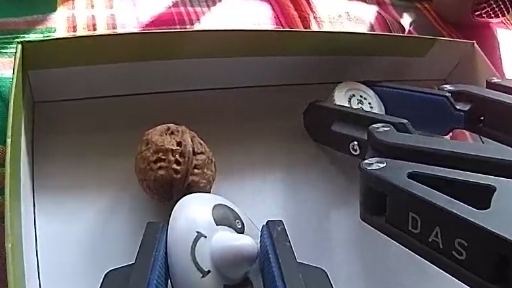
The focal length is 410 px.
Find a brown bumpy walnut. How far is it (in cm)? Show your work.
Position in the image: (175, 162)
Edges: (136, 175), (210, 149)
Apparent size = √((210 - 136)² + (175 - 149)²) = 78 px
Actual size ≈ 2.7 cm
Depth = focal length × actual size / apparent size = 410 × 2.7 / 78 = 14.2 cm
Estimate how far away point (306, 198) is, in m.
0.160
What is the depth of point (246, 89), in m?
0.186
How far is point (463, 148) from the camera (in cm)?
10.1
